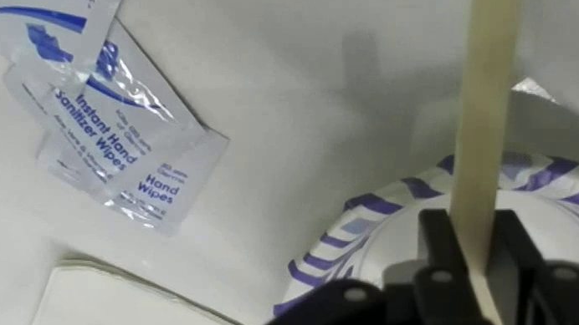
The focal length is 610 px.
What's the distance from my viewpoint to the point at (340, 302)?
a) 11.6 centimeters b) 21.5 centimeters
a
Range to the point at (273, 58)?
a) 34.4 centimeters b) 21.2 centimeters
b
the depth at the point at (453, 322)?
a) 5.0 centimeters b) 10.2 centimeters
b
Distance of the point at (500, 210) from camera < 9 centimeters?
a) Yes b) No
b
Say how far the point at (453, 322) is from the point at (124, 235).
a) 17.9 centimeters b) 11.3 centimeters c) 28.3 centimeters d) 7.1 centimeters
a
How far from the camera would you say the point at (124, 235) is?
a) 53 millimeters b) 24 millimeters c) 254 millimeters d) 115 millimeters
c
